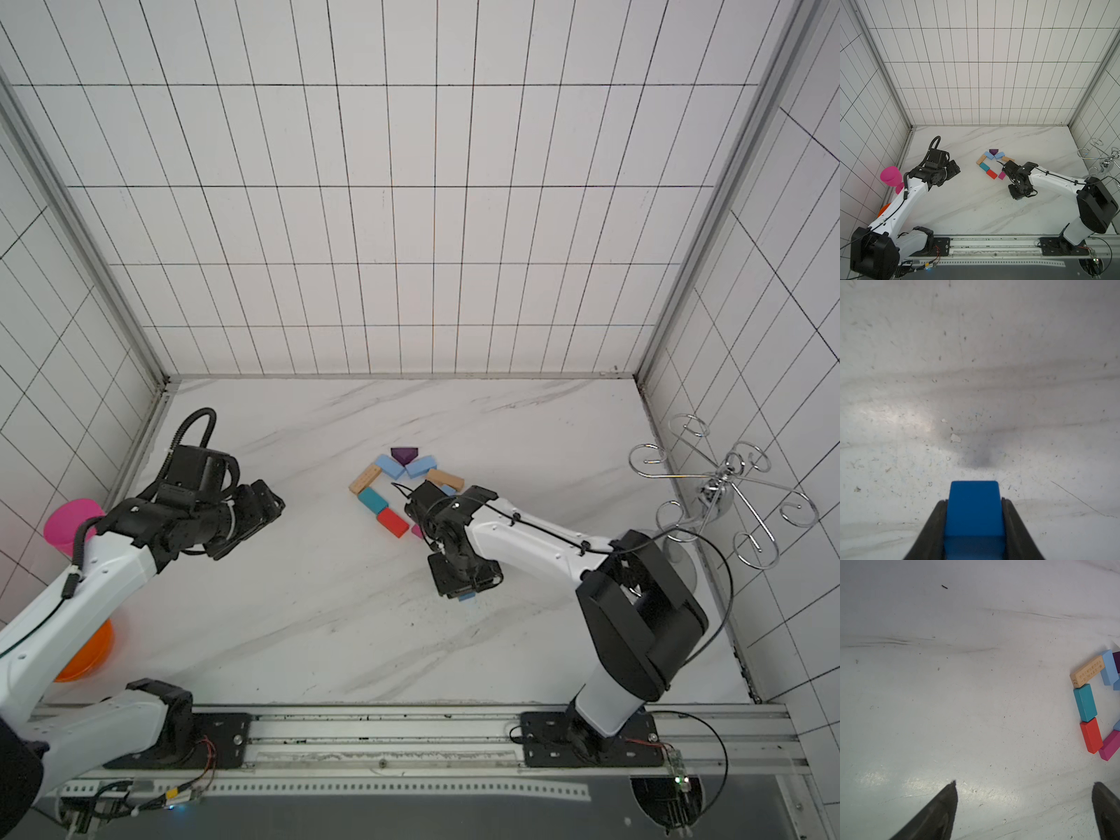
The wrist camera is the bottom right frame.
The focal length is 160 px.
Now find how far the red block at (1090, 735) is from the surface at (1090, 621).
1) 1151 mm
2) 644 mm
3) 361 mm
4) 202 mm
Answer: 4
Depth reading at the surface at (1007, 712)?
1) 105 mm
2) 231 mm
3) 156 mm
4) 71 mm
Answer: 2
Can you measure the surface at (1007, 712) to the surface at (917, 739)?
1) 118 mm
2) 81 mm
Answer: 1
